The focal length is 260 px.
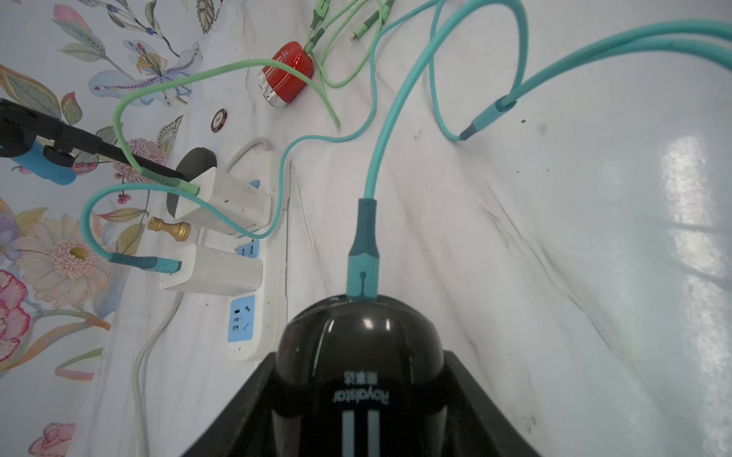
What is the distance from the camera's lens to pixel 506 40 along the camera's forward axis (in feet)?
0.64

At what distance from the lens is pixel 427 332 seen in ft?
0.27

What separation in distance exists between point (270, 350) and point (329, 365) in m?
0.17

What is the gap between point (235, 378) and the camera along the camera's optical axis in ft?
0.81

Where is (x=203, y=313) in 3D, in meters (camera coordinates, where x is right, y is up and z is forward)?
(-0.188, -0.101, 0.303)

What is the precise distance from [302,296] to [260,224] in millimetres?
72

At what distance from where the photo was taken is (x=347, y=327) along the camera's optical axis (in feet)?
0.24

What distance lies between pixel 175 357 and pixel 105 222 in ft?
1.03

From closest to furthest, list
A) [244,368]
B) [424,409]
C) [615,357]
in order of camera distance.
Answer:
[424,409] → [615,357] → [244,368]

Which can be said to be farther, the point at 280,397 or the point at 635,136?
the point at 635,136

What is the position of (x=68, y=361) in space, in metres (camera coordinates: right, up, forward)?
(-0.482, -0.214, 0.419)

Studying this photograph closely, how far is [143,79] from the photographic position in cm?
51.0

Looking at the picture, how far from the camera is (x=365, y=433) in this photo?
0.06m

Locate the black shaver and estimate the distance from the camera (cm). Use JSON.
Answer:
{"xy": [359, 355], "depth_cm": 7.0}

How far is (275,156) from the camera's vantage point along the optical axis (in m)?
0.27

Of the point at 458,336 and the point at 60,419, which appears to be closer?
the point at 458,336

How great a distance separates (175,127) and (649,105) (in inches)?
27.97

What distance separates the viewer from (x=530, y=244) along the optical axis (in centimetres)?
15.1

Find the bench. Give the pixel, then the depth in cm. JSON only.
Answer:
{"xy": [554, 277], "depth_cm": 14.1}
